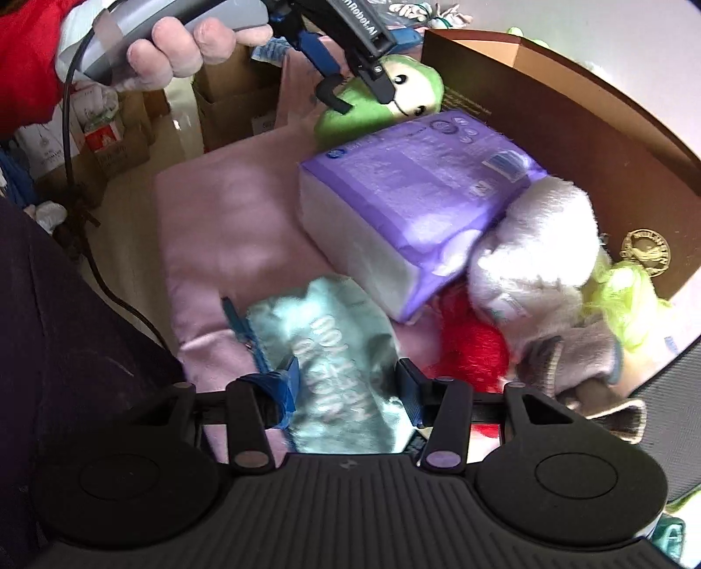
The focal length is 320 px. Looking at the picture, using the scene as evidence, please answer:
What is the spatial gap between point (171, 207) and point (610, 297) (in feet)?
1.03

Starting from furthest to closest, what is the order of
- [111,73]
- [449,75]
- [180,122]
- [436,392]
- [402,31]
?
[180,122] > [402,31] > [449,75] > [111,73] > [436,392]

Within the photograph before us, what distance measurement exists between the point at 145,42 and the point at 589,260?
26.4 cm

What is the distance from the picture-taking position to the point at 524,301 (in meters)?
0.15

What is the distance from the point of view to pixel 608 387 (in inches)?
4.24

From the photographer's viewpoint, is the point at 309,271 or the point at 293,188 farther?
the point at 293,188

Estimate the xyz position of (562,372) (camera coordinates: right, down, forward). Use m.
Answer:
(0.093, 0.039, 0.117)

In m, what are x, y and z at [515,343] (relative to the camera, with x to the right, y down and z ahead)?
(0.085, 0.031, 0.149)

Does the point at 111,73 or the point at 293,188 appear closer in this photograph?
the point at 111,73

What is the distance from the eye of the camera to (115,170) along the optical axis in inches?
57.78

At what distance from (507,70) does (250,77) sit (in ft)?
3.37

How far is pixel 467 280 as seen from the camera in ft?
0.56

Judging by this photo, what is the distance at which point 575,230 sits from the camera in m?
0.12

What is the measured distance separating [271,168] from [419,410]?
0.740ft

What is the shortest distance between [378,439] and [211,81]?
3.817ft

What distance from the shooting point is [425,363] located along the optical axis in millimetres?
166

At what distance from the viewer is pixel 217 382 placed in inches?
6.44

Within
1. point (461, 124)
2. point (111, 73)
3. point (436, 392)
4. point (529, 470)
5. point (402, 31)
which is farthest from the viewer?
point (402, 31)

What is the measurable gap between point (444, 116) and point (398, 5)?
750mm

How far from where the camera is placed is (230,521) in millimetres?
38

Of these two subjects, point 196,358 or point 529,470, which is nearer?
point 529,470

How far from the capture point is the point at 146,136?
5.105ft

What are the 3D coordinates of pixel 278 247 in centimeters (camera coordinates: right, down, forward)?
(-4.6, -2.4, 21.1)
